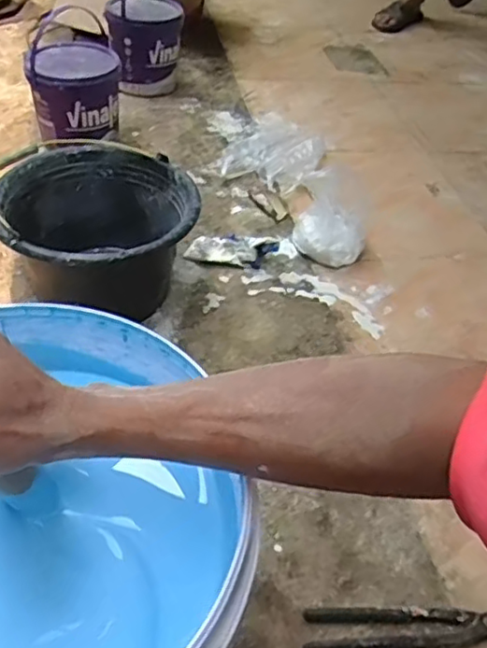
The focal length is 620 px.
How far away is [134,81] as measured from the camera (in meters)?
1.511

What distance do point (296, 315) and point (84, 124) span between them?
59.8 cm

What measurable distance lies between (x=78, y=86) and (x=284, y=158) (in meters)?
0.441

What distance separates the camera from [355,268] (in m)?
1.133

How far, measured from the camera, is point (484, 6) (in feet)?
7.997

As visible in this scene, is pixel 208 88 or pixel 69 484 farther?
pixel 208 88

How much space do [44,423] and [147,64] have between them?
1.353 m

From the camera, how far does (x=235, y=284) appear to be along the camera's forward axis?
3.512ft

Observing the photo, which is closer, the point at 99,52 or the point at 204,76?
the point at 99,52

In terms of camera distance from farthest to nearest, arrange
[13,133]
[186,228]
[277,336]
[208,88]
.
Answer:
[208,88], [13,133], [277,336], [186,228]

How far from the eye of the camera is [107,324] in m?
0.474

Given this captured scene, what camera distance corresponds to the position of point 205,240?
1109 mm

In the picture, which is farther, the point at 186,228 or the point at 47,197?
the point at 47,197

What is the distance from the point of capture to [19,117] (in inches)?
56.41

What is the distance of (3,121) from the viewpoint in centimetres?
140.5

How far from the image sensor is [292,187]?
1.288 meters

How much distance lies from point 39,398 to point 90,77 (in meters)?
1.035

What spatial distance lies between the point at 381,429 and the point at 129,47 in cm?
138.6

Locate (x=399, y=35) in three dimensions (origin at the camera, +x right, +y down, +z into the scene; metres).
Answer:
(0.516, -0.957, 2.043)

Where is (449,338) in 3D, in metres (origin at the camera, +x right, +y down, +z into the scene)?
(0.348, 0.024, 1.062)

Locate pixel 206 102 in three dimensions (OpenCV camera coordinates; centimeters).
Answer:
(-9.4, -55.6, 154.5)

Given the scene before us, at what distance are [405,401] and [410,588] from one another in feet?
1.661

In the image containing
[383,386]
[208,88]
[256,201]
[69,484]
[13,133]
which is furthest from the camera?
[208,88]
